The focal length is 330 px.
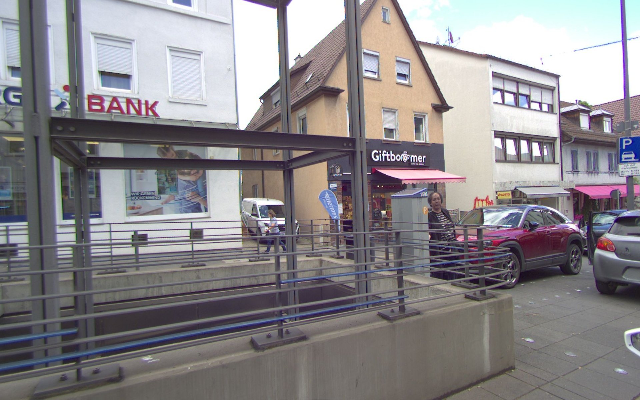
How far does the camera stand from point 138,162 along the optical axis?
145 inches

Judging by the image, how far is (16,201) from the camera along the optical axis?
187 cm

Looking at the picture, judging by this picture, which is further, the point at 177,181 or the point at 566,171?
the point at 566,171

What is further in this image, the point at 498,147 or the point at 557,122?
the point at 557,122

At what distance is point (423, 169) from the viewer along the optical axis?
626 inches

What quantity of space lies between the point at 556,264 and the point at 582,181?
75.1 feet

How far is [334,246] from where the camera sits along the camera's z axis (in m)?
5.48

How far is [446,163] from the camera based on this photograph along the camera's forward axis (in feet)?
73.6

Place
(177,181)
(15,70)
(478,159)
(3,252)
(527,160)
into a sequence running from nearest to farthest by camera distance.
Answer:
1. (15,70)
2. (3,252)
3. (177,181)
4. (478,159)
5. (527,160)

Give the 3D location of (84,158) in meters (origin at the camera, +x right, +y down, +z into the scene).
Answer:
(-2.48, -0.44, 3.42)

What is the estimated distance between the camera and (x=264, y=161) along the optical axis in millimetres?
4433

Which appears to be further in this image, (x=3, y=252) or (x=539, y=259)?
(x=539, y=259)

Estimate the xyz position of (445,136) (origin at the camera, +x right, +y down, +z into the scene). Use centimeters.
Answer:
(841, -430, 2243)

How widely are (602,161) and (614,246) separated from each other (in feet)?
95.4

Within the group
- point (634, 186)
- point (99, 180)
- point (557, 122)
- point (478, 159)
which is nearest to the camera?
point (99, 180)

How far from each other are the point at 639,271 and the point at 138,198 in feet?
39.7

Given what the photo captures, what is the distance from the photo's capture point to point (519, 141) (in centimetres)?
2209

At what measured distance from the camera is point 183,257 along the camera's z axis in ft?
32.1

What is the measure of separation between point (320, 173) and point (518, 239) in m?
8.80

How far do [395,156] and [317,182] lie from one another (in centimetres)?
411

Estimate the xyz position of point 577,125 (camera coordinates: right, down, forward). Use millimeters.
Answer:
(20131, -5816, 25879)

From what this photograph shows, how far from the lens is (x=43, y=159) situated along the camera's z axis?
2.00 meters

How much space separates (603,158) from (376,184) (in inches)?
928
